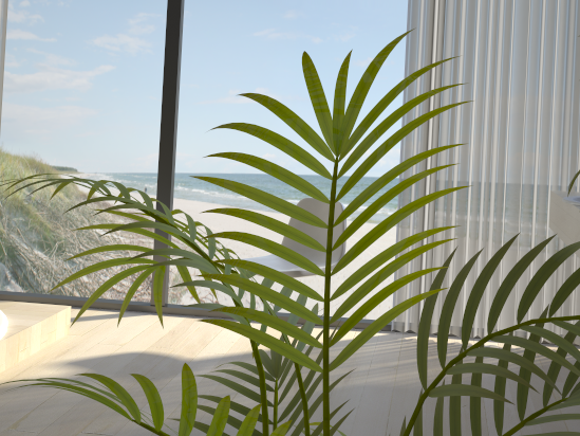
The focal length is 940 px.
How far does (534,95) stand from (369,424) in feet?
6.28

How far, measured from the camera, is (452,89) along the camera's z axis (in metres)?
4.59

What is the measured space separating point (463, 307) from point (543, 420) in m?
3.65

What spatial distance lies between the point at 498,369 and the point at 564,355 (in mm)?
200

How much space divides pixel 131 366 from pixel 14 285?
11069 mm

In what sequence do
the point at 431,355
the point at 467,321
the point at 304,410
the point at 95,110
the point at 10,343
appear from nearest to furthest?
the point at 467,321
the point at 304,410
the point at 10,343
the point at 431,355
the point at 95,110

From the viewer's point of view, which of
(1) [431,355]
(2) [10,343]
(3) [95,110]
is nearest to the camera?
(2) [10,343]

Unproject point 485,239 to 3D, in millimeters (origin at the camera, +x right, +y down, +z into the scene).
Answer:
(957, 105, 4591)

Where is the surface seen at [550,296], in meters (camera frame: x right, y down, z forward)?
(1.27, 0.38, 4.58)

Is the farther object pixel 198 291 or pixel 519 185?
pixel 198 291

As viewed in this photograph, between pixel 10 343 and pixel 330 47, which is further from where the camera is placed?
pixel 330 47

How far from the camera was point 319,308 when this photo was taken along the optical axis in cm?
1538

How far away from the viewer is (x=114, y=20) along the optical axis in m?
14.5

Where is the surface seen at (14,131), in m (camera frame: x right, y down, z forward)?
(-4.14, -1.30, 14.20)

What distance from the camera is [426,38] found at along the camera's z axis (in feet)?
15.0

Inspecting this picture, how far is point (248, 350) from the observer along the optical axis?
4347mm

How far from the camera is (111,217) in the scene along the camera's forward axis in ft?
49.0

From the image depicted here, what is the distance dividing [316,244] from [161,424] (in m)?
0.23

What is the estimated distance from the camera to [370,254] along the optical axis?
15.2 meters

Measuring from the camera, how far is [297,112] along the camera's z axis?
15060 mm

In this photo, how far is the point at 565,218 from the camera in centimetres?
389

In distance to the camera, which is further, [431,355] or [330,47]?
[330,47]

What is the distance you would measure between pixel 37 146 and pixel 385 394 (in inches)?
454
